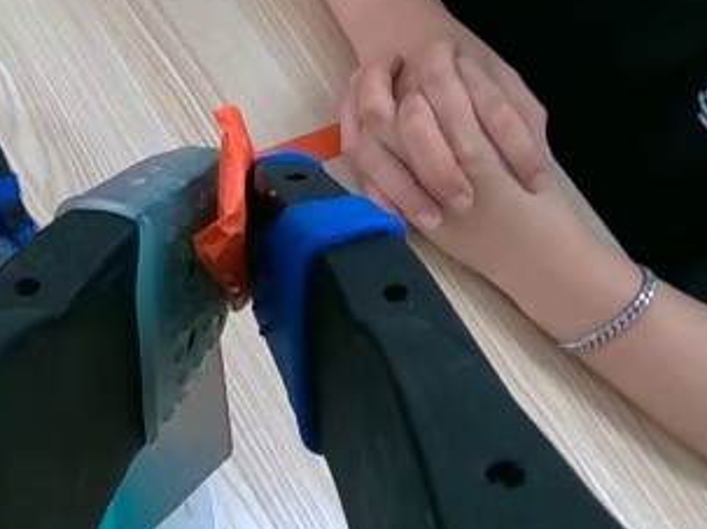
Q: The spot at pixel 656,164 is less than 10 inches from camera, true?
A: No
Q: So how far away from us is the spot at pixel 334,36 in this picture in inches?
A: 22.4
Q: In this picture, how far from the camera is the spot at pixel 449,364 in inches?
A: 3.1
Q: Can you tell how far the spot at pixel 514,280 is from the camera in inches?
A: 19.9
